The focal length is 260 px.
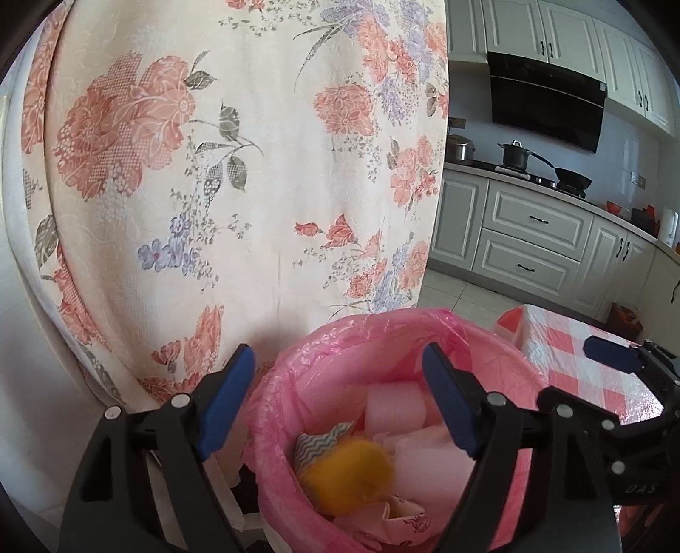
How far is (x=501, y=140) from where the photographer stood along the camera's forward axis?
1.518 m

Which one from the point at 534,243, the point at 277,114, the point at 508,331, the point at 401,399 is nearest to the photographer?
the point at 277,114

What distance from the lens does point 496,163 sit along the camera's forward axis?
1.608 meters

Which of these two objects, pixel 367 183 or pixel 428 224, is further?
pixel 428 224

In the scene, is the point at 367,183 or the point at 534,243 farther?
the point at 534,243

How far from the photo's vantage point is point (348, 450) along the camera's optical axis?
0.196 metres

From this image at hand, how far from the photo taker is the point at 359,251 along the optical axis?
1.179ft

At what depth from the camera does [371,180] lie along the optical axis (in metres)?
0.324

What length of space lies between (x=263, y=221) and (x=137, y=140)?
0.479 ft

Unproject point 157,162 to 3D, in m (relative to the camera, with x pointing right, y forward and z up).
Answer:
(-0.109, 0.119, 0.071)

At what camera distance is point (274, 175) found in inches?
9.02

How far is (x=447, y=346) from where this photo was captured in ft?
0.809

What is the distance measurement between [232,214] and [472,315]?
1.505 metres

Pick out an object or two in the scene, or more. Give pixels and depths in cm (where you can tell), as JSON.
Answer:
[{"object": "pink bag", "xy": [499, 344], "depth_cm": 21.2}, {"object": "floral cloth", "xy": [237, 169], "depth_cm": 19.6}, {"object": "blurred yellow sponge", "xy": [353, 472]}]

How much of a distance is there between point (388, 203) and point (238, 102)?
0.924 ft

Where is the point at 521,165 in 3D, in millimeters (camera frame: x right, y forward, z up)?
(1230, 1327, 773)

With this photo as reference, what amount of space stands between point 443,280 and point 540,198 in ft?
2.919

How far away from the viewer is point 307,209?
0.918 feet
